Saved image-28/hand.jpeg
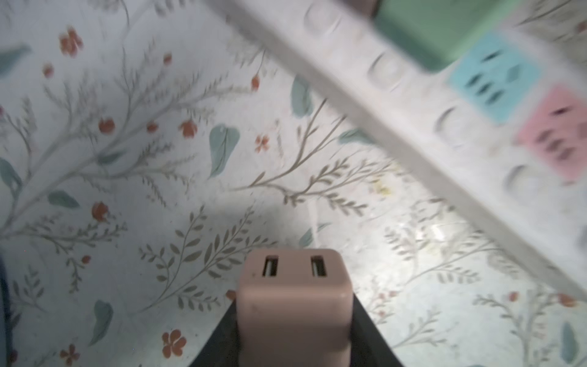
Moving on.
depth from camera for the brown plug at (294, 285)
6.8 centimeters
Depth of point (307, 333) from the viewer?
6.9 centimeters
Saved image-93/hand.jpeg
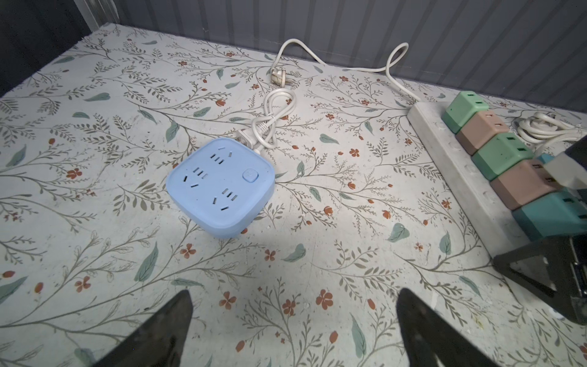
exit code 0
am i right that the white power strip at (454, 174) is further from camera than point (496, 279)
Yes
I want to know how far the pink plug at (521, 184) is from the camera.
24.7 centimeters
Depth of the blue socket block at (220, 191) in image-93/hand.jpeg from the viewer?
21.9 centimeters
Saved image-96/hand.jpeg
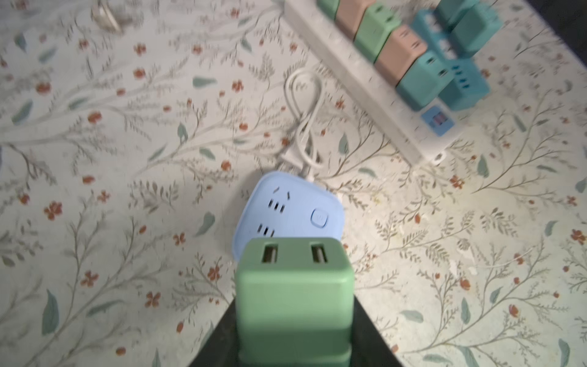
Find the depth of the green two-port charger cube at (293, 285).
6.6 centimeters
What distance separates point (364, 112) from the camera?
28.8 centimeters
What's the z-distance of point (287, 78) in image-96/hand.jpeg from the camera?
29.3 centimeters
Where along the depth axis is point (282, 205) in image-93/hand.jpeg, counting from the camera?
25.4 centimeters
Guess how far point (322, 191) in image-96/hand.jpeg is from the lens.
21.6 centimeters
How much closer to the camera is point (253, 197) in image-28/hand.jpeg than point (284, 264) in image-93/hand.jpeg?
8.3 centimeters
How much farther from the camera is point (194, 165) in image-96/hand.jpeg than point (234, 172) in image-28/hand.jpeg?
10.6 centimeters
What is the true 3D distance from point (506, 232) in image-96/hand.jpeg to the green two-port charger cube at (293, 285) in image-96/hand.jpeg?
32.6 centimeters
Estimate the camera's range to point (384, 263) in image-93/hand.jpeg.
23.2 centimeters
